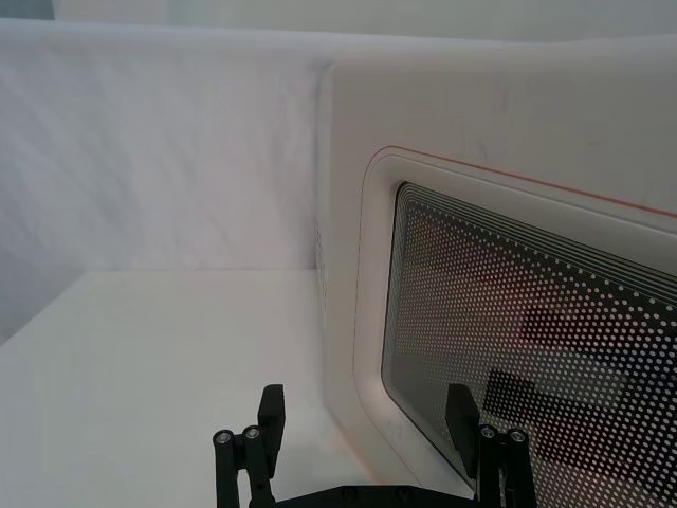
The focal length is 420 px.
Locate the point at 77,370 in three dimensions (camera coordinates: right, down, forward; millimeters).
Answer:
(-228, 101, 358)

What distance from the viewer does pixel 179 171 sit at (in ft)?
1.672

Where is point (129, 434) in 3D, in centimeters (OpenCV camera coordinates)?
(-15.3, 13.0, 29.9)

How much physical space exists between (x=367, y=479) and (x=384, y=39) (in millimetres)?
449

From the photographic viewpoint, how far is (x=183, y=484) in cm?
26.4

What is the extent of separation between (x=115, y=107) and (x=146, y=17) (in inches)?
6.32

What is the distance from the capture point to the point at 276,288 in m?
0.517

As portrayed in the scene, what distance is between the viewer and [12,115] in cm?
46.4

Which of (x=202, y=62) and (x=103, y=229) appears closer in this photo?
(x=202, y=62)

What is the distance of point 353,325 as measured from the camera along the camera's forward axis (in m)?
0.263

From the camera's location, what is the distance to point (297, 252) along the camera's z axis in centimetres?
56.7

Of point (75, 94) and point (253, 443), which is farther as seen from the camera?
point (75, 94)

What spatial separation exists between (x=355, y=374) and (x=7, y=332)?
1.778ft

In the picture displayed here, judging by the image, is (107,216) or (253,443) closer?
(253,443)

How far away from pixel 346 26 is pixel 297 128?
18.2 centimetres

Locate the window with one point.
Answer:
(529, 338)

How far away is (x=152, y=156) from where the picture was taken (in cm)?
49.8

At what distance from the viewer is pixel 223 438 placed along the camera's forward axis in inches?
6.01
